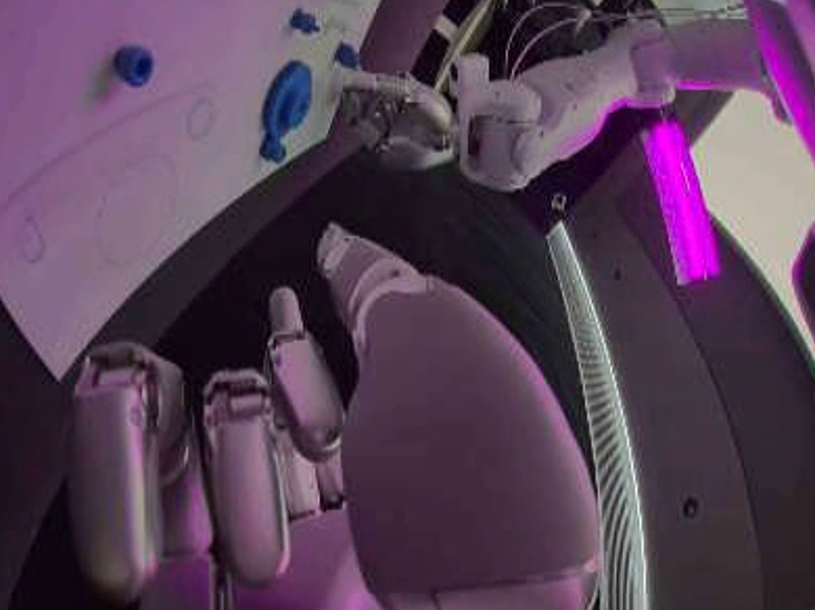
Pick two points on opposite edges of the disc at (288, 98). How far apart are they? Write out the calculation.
Actual span ≈ 7.6 cm
Edge pixels: (272, 158), (299, 62)
Span in the image = sqrt((299 - 272)^2 + (158 - 62)^2) = 100 px
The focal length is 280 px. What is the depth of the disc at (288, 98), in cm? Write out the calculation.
Distance from the camera = focal length * actual span / span in the image = 280 * 7.6 / 100 = 21.3 cm
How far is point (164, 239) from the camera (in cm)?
17.2
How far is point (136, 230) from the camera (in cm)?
13.8
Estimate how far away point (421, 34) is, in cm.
45.0
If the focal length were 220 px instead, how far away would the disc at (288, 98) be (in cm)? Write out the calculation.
Distance from the camera = focal length * actual span / span in the image = 220 * 7.6 / 100 = 16.7 cm
